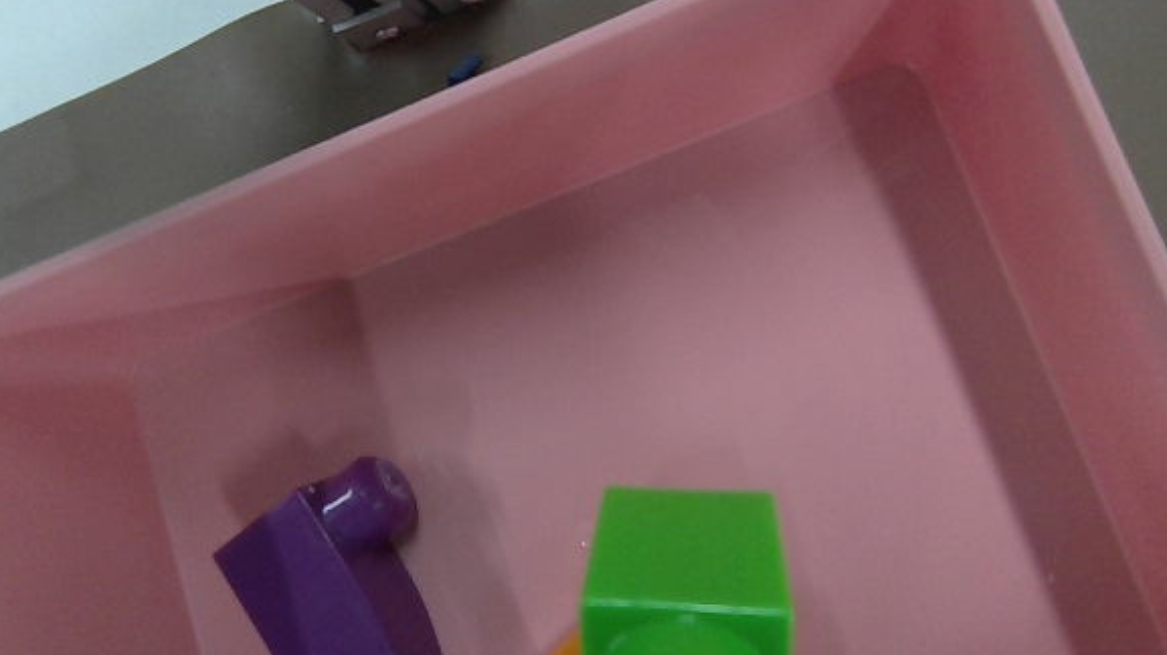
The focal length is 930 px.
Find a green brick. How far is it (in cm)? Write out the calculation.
Pixel: (684, 587)
Edges: (581, 602), (791, 608)
Size in the image = sqrt((791 - 581)**2 + (608 - 602)**2) = 210 px
True size ~ 3.0 cm
Distance = focal length * true size / size in the image = 930 * 3.0 / 210 = 13.3 cm
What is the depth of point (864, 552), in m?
0.29
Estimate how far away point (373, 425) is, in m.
0.33
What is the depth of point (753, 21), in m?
0.23
